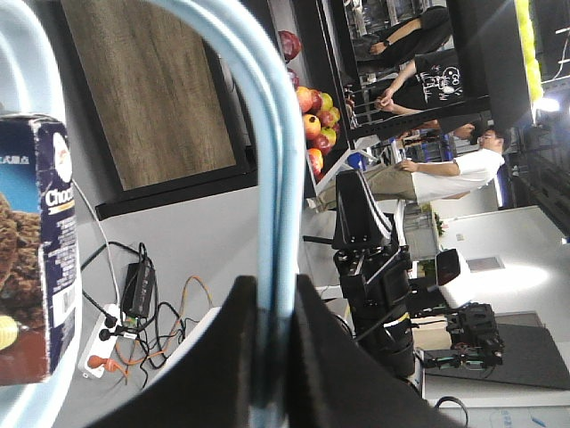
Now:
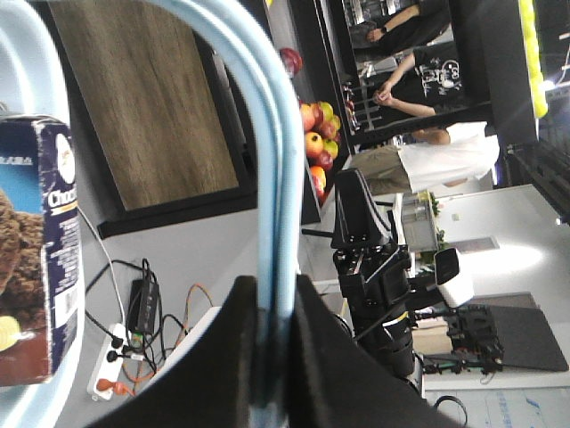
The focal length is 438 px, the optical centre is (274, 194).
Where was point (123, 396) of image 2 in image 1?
[114, 374]
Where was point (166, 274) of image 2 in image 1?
[163, 260]
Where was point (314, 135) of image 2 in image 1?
[312, 117]
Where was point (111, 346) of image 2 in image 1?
[104, 324]
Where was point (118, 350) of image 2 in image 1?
[112, 329]
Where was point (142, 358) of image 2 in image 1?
[134, 336]
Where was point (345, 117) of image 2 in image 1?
[344, 111]
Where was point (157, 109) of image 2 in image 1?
[157, 88]
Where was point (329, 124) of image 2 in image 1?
[327, 113]
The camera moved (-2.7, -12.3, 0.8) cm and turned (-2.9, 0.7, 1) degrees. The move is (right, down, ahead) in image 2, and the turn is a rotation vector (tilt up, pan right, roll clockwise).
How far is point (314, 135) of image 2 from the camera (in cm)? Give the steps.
Same point in image 1: (312, 117)
Lens distortion: small
Corrected for the turn = (312, 117) rotated by (2.9, -0.7, -1) degrees = (305, 93)
Disparity in y = 93 - 135 = -42 px
Pixels from centre = 93 - 194 = -101 px
Depth = (focal length * move down - pixels from centre * move ahead) / disparity = (438 * (-12.3) - (-101) * 0.8) / (-42) = (-5387.4 - (-80.8)) / (-42) = -5306.6 / (-42) = 126.3 cm
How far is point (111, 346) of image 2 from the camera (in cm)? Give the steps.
Same point in image 1: (104, 324)
Lens distortion: small
Corrected for the turn = (104, 324) rotated by (2.9, -0.7, -1) degrees = (102, 304)
Disparity in y = 304 - 346 = -42 px
Pixels from centre = 304 - 194 = 110 px
Depth = (focal length * move down - pixels from centre * move ahead) / disparity = (438 * (-12.3) - 110 * 0.8) / (-42) = (-5387.4 - 88) / (-42) = -5475.4 / (-42) = 130.4 cm
